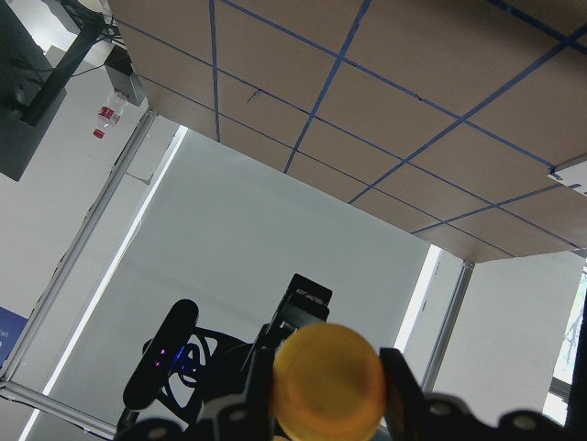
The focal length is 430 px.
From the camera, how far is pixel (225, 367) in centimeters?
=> roughly 30.3 cm
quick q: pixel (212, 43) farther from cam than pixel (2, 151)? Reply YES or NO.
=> NO
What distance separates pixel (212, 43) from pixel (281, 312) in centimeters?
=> roughly 74.9 cm
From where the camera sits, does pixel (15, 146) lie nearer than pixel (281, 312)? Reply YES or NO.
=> NO
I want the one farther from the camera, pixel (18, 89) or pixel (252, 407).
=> pixel (18, 89)
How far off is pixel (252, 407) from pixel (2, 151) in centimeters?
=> roughly 123.7 cm
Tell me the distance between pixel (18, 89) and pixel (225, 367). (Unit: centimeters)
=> roughly 108.9 cm
